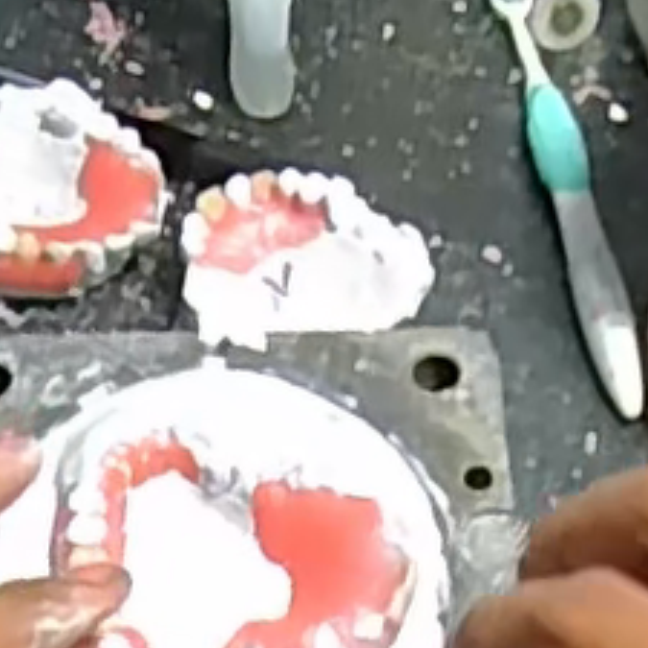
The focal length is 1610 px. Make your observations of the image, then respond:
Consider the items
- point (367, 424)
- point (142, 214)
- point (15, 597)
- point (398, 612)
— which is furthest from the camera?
point (142, 214)

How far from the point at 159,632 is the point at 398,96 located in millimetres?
208

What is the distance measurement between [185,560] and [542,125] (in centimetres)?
18.4

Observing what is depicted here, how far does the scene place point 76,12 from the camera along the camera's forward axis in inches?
19.59

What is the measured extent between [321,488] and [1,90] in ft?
0.542

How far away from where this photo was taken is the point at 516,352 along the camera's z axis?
16.46 inches

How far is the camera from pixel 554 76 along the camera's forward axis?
48.2cm

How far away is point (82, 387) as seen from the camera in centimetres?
35.5

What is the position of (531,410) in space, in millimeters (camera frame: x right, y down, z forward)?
(52, 22, 405)

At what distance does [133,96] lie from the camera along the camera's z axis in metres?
0.476

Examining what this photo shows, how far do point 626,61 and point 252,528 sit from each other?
0.217 m

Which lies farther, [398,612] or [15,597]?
[398,612]

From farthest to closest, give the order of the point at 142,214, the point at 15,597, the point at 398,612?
the point at 142,214 → the point at 398,612 → the point at 15,597

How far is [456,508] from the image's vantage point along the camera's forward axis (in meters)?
0.337

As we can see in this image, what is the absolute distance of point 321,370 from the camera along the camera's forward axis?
1.182ft

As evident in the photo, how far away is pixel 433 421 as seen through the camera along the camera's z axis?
13.78 inches

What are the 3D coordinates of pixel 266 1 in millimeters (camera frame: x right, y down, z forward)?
(-16, -87, 442)

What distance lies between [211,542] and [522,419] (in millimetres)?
100

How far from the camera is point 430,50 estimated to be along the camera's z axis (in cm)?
49.0

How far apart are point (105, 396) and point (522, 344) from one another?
0.120 m

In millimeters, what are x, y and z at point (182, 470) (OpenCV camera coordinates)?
(-30, 32, 346)

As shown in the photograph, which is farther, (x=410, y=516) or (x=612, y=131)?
(x=612, y=131)

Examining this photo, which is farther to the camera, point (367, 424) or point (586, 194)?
point (586, 194)
